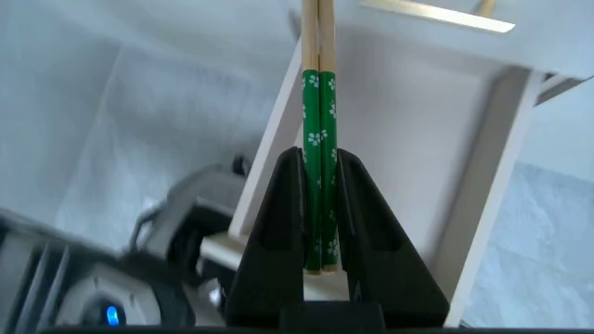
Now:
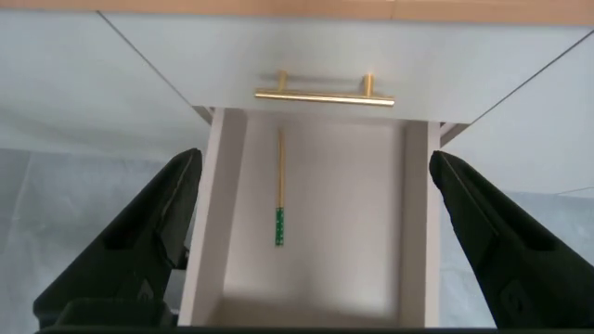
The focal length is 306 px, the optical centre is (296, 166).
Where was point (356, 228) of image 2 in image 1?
[414, 173]
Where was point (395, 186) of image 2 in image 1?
[467, 140]
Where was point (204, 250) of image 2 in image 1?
[271, 153]
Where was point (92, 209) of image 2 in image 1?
[165, 110]
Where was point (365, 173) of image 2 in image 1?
[438, 122]
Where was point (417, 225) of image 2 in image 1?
[481, 180]
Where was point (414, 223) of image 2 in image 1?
[479, 177]
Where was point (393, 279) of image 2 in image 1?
[438, 228]
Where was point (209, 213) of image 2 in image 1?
[282, 121]
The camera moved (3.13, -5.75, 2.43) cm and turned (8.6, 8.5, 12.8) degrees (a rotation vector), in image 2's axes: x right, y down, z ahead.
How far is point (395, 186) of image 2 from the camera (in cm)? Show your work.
Match in image 1: (467, 140)
Lens distortion: small
Without the rotation = (467, 140) rotated by (-8.6, -8.5, -12.8) degrees = (406, 156)
Parallax in y = 156 - 186 = -30 px
Pixels from centre = 156 - 166 = -10 px
Depth = (focal length * move down - pixels from centre * move ahead) / parallax = (306 * (-5.75) - (-10) * 2.43) / (-30) = (-1759.5 - (-24.3)) / (-30) = -1735.2 / (-30) = 57.8 cm
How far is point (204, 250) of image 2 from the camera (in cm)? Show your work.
Match in image 1: (271, 153)
Lens distortion: small
Without the rotation = (271, 153) rotated by (-8.6, -8.5, -12.8) degrees = (227, 210)
Parallax in y = 210 - 250 = -40 px
Pixels from centre = 210 - 166 = 44 px
Depth = (focal length * move down - pixels from centre * move ahead) / parallax = (306 * (-5.75) - 44 * 2.43) / (-40) = (-1759.5 - 106.92) / (-40) = -1866.42 / (-40) = 46.7 cm
